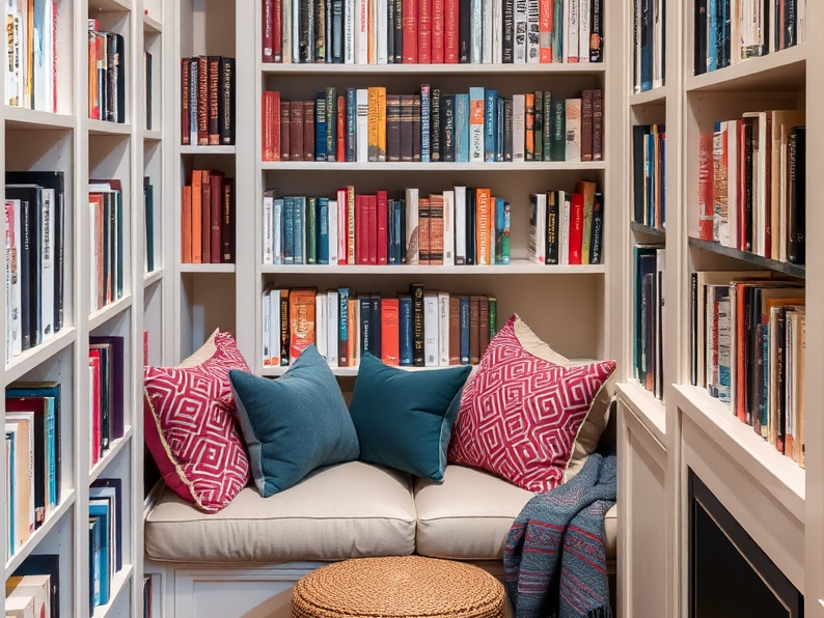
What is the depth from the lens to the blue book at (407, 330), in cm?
337.3
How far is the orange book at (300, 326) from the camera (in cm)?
334.0
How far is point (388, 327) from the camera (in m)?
3.369
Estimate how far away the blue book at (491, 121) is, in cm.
333.6
